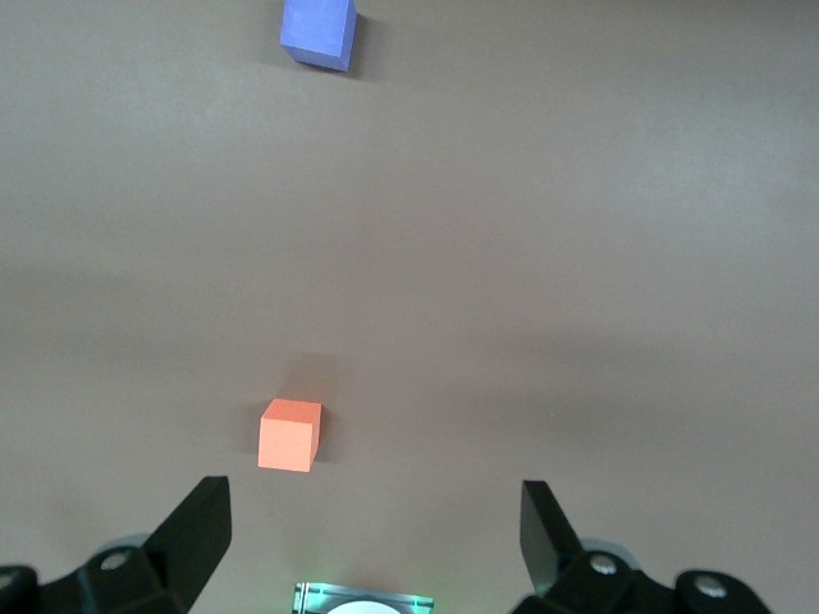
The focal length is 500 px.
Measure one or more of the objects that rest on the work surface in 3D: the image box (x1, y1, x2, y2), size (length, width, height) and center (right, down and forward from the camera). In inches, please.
- orange cube: [258, 399, 322, 472], [2.6, 2.5, 2.4], [-5.5, 5.9, 23.5] in

